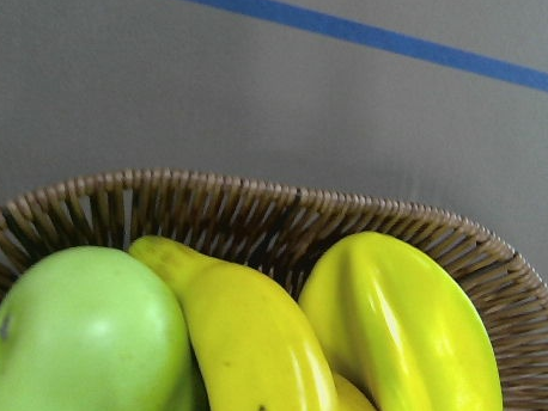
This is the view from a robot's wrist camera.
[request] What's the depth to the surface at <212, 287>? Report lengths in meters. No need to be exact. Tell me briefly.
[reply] The camera sees the surface at <212, 287> at a depth of 0.16 meters.
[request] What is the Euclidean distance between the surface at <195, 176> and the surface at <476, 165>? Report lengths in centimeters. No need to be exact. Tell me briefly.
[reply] The surface at <476, 165> lies at a distance from the surface at <195, 176> of about 17 centimeters.
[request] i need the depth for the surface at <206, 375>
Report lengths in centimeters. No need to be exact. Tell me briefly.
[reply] The distance between the lens and the surface at <206, 375> is 15 centimeters.
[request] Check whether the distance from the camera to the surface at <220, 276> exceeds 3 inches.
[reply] Yes.
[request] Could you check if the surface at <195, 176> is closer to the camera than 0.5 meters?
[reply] Yes.
